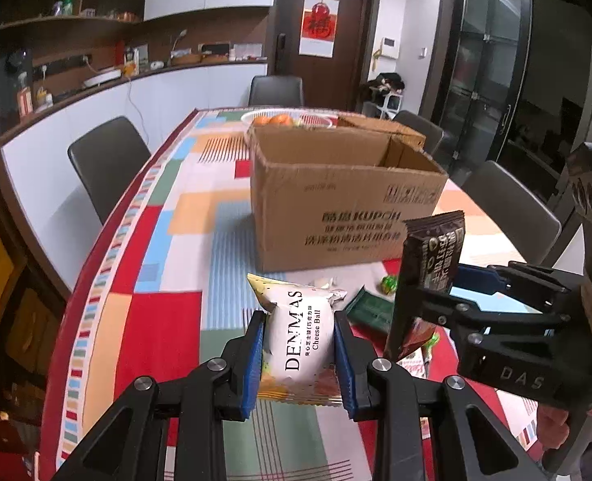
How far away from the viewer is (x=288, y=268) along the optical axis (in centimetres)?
32.2

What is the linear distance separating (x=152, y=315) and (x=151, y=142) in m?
1.819

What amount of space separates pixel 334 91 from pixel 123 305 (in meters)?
2.660

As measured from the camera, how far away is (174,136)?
736 millimetres

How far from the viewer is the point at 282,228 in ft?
0.895

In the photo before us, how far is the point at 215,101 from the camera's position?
1735 mm

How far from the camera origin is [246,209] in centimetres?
43.0

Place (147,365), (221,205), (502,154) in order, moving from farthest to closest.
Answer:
(502,154), (221,205), (147,365)

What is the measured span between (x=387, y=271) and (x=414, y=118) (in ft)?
2.936

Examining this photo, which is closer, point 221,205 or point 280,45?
point 221,205

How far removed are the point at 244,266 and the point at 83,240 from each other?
997 millimetres

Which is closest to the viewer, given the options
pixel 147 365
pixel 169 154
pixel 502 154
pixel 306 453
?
pixel 306 453

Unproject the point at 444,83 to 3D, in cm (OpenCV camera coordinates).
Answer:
(118.1, -128.2, 146.3)

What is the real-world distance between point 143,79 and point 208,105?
0.609m

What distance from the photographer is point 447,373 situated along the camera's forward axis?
22.6 cm

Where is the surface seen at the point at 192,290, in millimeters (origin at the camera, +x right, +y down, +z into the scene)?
(-130, 62, 292)

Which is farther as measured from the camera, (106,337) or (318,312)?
(106,337)

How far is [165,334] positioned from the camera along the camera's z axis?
241mm

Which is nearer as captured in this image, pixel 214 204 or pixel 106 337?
pixel 106 337

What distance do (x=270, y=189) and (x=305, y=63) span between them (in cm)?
246.2

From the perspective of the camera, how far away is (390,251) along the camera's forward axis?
34.2 cm

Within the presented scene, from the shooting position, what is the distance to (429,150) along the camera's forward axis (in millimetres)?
798

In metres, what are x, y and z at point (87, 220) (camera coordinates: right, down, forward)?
(-0.942, -0.107, 0.841)
